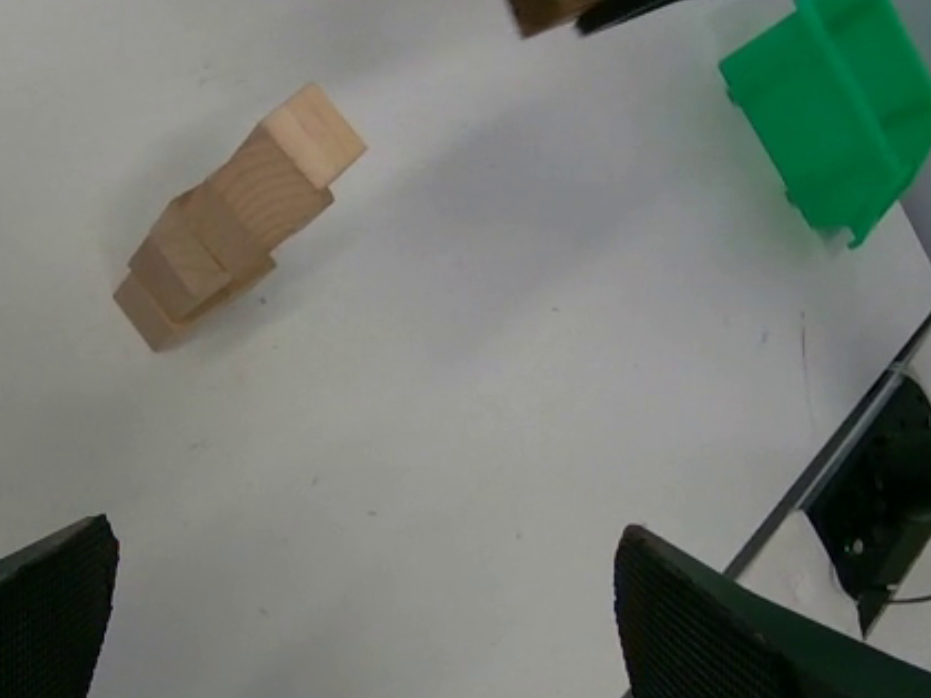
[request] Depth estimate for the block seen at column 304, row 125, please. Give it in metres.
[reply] 0.29 m
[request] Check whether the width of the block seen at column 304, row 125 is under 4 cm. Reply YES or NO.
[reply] YES
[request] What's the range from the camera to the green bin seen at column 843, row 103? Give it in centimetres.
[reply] 60 cm
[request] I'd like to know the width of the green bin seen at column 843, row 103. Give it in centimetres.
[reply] 14 cm
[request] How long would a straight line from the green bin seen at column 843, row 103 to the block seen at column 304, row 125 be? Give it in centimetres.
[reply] 48 cm
